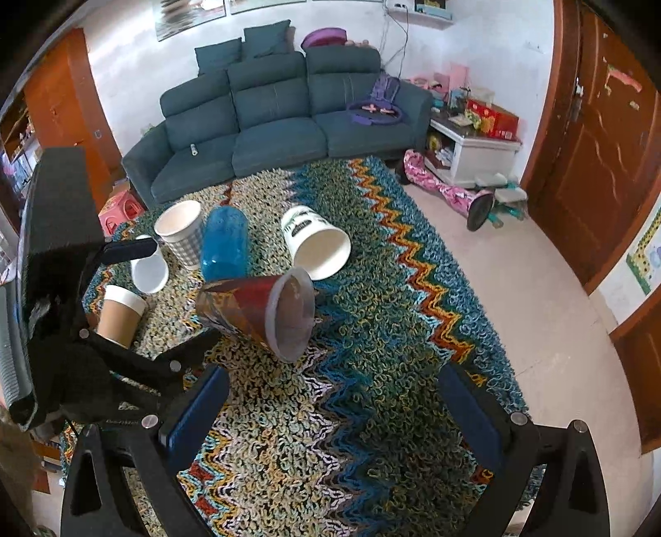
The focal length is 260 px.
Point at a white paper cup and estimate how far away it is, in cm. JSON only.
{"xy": [320, 248], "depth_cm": 29.5}
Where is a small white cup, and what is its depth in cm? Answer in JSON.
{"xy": [150, 273], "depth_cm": 29.6}
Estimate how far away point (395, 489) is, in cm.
17.1
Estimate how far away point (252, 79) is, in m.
1.279
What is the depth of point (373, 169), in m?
0.469
